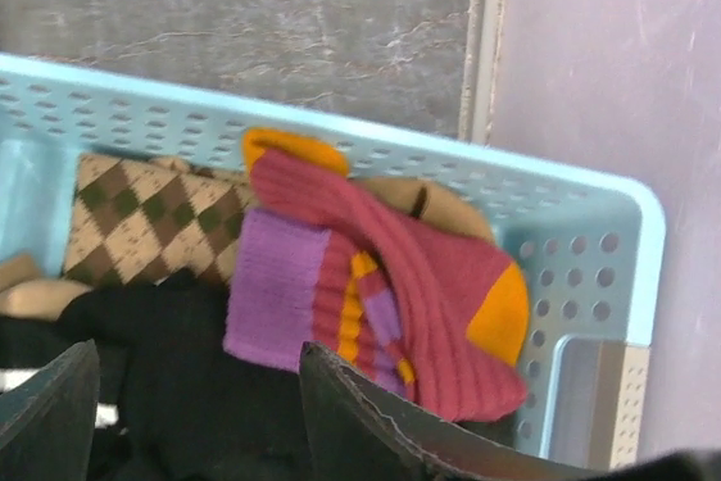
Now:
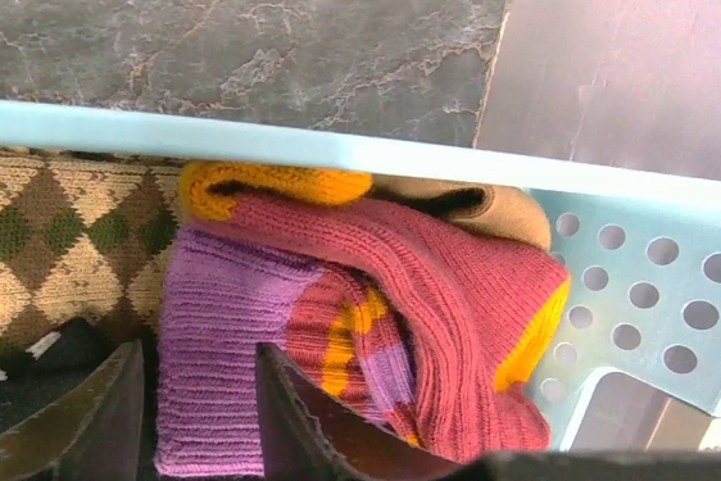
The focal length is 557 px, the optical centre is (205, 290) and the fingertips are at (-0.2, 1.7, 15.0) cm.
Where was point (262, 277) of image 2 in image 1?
[295, 240]
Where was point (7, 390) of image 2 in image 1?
[141, 292]
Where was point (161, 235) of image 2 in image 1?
[237, 227]
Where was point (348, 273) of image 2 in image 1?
[347, 236]
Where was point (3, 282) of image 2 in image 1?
[148, 237]
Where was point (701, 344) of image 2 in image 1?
[610, 296]
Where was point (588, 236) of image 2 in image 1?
[540, 252]
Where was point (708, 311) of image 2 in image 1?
[609, 272]
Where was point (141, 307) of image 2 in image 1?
[224, 271]
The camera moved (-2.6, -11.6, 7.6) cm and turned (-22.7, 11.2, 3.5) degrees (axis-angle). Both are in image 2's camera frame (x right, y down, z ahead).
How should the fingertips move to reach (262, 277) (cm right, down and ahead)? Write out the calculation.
Same point in image 1: (295, 240)
Lens distortion: small
Without the rotation = (295, 240) rotated by (22.7, -11.2, -3.5) degrees = (177, -5)
Parallax in y = -5 - 277 = -282 px
Pixels from centre = -5 - 290 = -295 px
Depth = (focal length · move down - pixels from centre · move ahead) / parallax = (557 · (-11.6) - (-295) · 7.6) / (-282) = (-6461.2 - (-2242)) / (-282) = -4219.2 / (-282) = 15.0 cm
Right of the camera = (x - centre x) · depth / focal length = (262 - 205) · 15.0 / 557 = 1.5 cm
Down from the camera = (y - centre y) · depth / focal length = (277 - 290) · 15.0 / 557 = -0.4 cm
From the fingertips = (right, down, depth) - fingertips = (1.5, -0.4, 15.0) - (-0.2, 1.7, 15.0) = (1.7, -2.1, 0.0) cm
Is that point where the fingertips would close? no
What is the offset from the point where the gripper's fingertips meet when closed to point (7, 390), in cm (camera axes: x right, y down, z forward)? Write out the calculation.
Same point in image 1: (141, 292)
Lens distortion: small
Without the rotation = (141, 292) rotated by (22.7, -11.2, -3.5) degrees = (8, 62)
Parallax in y = 62 - 390 = -328 px
Pixels from centre = 62 - 290 = -228 px
Depth = (focal length · move down - pixels from centre · move ahead) / parallax = (557 · (-11.6) - (-228) · 7.6) / (-328) = (-6461.2 - (-1732.8)) / (-328) = -4728.4 / (-328) = 14.4 cm
Right of the camera = (x - centre x) · depth / focal length = (7 - 205) · 14.4 / 557 = -5.1 cm
Down from the camera = (y - centre y) · depth / focal length = (390 - 290) · 14.4 / 557 = 2.6 cm
From the fingertips = (right, down, depth) - fingertips = (-5.1, 2.6, 14.4) - (-0.2, 1.7, 15.0) = (-4.9, 0.9, -0.6) cm
Is that point where the fingertips would close? maybe
